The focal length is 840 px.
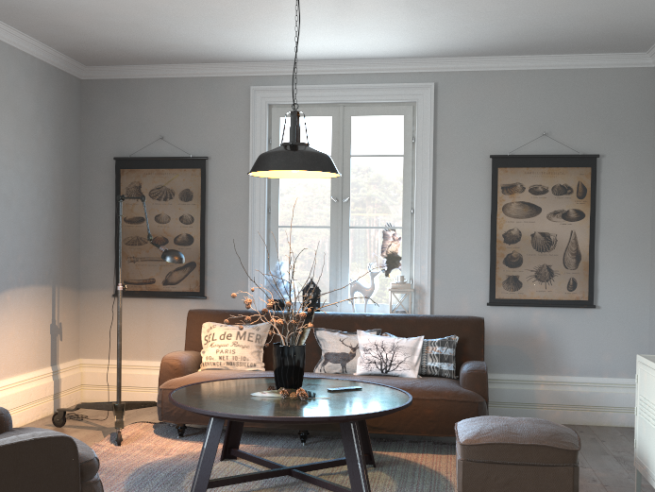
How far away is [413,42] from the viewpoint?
19.6 ft

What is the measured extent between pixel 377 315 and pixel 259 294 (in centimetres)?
114

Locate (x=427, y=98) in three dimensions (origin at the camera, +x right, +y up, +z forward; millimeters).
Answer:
(759, 1122, 6457)

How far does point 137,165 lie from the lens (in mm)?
6750

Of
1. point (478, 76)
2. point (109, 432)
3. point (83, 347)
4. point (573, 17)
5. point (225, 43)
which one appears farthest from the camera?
point (83, 347)

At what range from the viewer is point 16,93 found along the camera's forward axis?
5.84 meters

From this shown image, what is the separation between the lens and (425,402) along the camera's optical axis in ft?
16.8

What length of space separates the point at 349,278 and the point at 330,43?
1.79m

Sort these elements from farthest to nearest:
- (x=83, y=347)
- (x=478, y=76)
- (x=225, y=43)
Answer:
(x=83, y=347) > (x=478, y=76) > (x=225, y=43)

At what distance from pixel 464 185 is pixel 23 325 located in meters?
3.42

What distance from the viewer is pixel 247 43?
602cm

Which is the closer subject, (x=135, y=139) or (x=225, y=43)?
(x=225, y=43)

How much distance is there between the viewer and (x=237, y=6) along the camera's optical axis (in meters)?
5.11

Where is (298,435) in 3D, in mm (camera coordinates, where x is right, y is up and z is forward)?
(-195, -1287, 5632)

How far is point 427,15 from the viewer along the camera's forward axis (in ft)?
17.3

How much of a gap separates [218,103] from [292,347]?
293 cm

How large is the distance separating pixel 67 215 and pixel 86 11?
192 cm

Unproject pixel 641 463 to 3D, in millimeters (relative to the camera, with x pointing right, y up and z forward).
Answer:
(1543, -1068, 4120)

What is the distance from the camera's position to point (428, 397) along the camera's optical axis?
5141mm

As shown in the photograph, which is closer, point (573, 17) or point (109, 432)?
point (573, 17)

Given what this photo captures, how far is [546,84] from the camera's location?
6.35 m

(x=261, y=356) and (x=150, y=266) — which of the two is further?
(x=150, y=266)

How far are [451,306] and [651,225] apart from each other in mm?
1572
